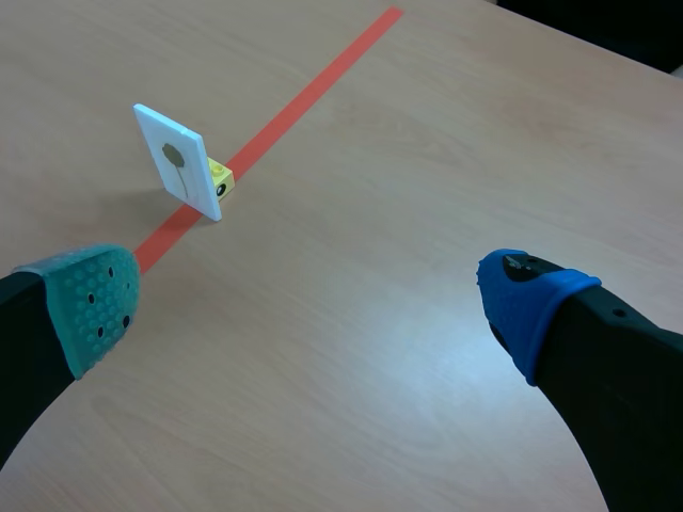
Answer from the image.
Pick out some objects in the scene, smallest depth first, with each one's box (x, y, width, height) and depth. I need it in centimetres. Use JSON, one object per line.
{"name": "white square tile", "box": [133, 103, 89, 118], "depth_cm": 28.9}
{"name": "red tape strip", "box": [134, 6, 269, 268], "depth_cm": 33.4}
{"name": "yellow toy block", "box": [208, 158, 27, 43], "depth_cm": 34.4}

